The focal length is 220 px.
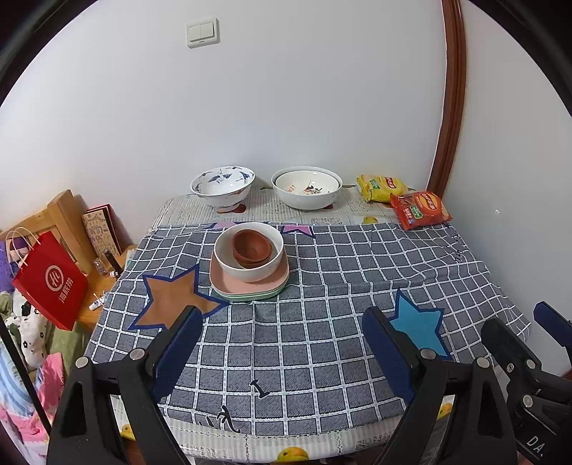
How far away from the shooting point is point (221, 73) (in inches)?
17.85

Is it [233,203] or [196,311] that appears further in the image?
[233,203]

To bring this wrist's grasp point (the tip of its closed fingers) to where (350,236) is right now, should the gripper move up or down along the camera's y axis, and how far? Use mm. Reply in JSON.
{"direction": "up", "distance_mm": 65}

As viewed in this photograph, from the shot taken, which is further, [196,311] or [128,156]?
[128,156]

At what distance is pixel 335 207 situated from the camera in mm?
598

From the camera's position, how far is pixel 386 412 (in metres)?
0.223

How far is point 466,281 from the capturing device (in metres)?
0.379

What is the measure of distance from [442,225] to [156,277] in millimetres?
758

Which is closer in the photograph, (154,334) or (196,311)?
(196,311)

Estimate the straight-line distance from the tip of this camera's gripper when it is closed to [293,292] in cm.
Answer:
24.6

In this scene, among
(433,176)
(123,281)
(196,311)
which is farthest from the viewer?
(433,176)

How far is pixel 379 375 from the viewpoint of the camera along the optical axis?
0.269 m

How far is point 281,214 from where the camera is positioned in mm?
574

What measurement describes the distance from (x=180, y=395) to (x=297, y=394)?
0.562ft

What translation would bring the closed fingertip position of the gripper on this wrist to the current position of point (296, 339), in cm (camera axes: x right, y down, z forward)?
(2.1, 10.5, 19.2)

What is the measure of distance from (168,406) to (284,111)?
725 mm

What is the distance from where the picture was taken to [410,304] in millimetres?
356

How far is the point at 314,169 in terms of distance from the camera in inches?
25.53

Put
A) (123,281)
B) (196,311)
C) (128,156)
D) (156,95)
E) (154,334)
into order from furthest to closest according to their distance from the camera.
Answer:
1. (128,156)
2. (156,95)
3. (123,281)
4. (154,334)
5. (196,311)

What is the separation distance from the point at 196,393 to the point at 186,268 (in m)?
0.249

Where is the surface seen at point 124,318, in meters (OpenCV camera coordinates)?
(-0.298, 0.131, 0.321)

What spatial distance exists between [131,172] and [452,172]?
3.797ft

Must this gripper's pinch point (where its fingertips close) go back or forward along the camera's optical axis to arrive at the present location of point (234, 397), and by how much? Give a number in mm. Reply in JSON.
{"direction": "forward", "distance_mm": 121}

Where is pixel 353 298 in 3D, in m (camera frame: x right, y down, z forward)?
(0.125, 0.088, 0.373)

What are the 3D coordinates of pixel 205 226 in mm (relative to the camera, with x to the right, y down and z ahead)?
(-192, -55, 519)

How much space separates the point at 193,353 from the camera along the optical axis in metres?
0.297

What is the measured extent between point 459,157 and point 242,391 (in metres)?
0.915
